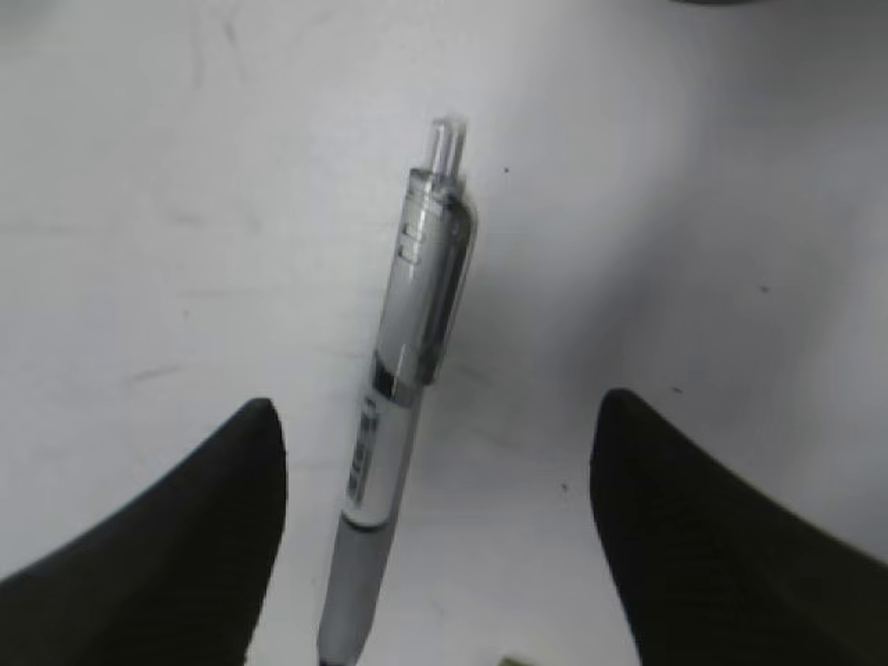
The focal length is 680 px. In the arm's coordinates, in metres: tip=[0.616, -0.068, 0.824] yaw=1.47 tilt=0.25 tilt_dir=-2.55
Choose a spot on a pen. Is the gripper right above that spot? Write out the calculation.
Pen: at (403, 403)
Spot straight below the gripper: (465, 370)
Error right in the picture ~ -0.014 m
Error up in the picture ~ -0.006 m
Picture right, in the arm's axes = (cos(yaw), sin(yaw)) = (cos(1.47), sin(1.47)) = (0.101, 0.995)
Picture up, in the arm's axes = (-sin(yaw), cos(yaw)) = (-0.995, 0.101)
Move = error right * picture right + error up * picture up = -0.014 * (0.101, 0.995) + (-0.006) * (-0.995, 0.101) = (0.005, -0.015) m
New position = tip + move = (0.616, -0.068) + (0.005, -0.015) = (0.621, -0.083) m
Distance to move = sqrt(0.005**2 + (-0.015)**2) = 0.016 m
Lined up (within 0.02 m)? 0.016 < 0.02, so yes
